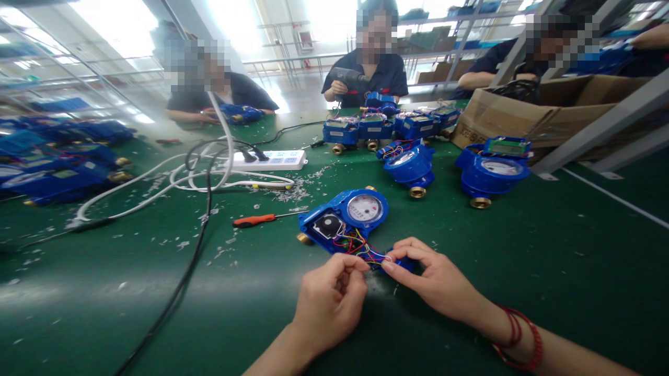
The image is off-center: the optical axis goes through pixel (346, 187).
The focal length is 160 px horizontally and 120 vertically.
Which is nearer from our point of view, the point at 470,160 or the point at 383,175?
the point at 470,160

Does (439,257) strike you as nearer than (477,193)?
Yes

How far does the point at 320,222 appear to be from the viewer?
0.832ft

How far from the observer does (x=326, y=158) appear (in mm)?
535

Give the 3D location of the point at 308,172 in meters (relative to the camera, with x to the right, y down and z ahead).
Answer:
(-0.113, -0.058, 0.482)

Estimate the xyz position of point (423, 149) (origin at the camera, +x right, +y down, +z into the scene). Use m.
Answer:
(0.171, -0.110, 0.358)

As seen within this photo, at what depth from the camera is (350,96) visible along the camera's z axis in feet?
3.358

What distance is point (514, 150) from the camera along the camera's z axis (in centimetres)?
32.5

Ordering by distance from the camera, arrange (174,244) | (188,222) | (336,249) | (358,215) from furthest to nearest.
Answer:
(188,222)
(174,244)
(358,215)
(336,249)

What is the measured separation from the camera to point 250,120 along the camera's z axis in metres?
0.841

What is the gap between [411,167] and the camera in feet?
1.068

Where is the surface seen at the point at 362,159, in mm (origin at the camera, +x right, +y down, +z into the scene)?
(51, -119, 522)

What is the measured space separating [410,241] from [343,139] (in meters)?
0.416

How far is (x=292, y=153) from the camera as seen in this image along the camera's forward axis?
516mm

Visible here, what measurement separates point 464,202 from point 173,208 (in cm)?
70.6

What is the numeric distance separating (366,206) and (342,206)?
0.158ft

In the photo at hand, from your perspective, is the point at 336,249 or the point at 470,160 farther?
the point at 470,160

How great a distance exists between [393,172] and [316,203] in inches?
7.90

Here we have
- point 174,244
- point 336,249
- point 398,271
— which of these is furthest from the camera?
point 174,244

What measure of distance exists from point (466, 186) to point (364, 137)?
33.6 centimetres

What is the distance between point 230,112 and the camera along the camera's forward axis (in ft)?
2.519

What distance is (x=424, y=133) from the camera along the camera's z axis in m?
0.491

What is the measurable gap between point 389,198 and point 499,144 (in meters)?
0.264
